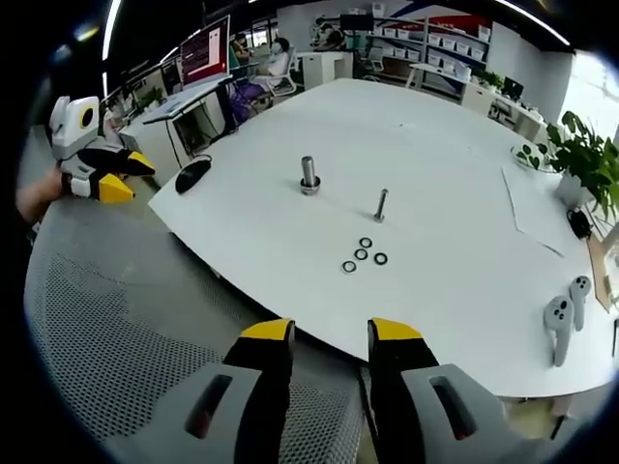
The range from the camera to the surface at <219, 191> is 384 millimeters.
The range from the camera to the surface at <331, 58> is 2638 millimeters.
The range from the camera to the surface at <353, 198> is 344 millimeters.
